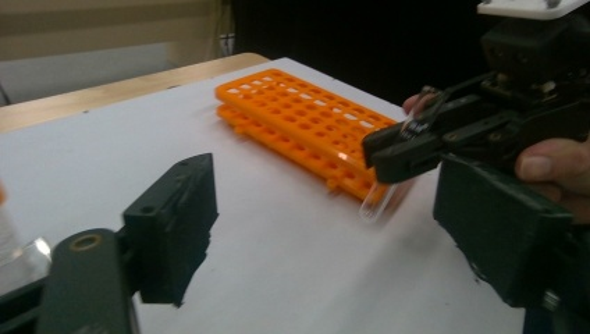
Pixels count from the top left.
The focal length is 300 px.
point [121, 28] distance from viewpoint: 1422 mm
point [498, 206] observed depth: 74 mm
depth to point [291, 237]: 274 mm
